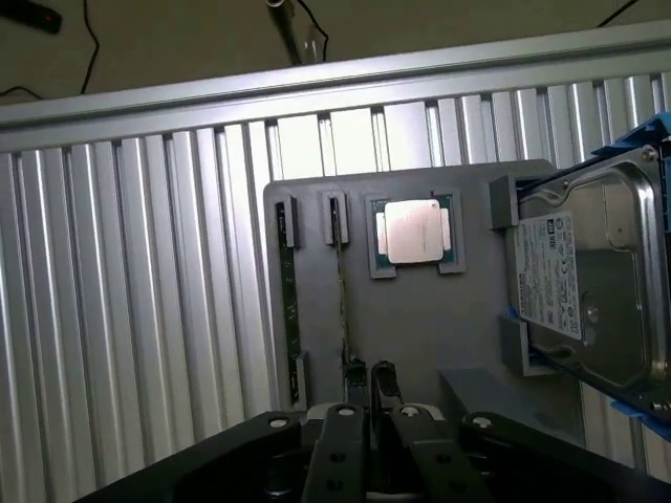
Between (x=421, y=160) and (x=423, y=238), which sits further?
(x=421, y=160)

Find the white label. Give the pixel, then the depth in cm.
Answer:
(547, 276), 22.1 cm

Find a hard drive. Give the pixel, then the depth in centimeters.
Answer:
[609, 284], 16.7 centimeters

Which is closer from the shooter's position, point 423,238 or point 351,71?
point 423,238

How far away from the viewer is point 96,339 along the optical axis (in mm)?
311

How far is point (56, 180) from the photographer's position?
31.4 centimetres

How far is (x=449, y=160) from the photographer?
0.298 meters

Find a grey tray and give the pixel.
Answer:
[419,334]

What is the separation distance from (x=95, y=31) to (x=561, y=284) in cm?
137.8

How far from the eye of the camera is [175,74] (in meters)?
1.117

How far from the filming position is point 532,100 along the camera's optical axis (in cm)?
29.6

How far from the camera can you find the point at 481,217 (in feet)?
0.950

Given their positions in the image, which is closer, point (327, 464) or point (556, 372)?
point (327, 464)

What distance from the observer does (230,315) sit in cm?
30.6

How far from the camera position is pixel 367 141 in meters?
0.302

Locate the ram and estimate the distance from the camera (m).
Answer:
(289, 305), 0.282 m

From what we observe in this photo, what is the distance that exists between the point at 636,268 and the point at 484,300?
0.465 feet

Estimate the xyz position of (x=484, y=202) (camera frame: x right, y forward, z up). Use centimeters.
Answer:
(10.5, 28.9, 3.8)

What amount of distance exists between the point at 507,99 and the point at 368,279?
16.6 centimetres

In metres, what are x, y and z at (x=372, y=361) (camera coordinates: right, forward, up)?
(0.027, 0.293, -0.074)

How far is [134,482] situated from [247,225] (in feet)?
0.791
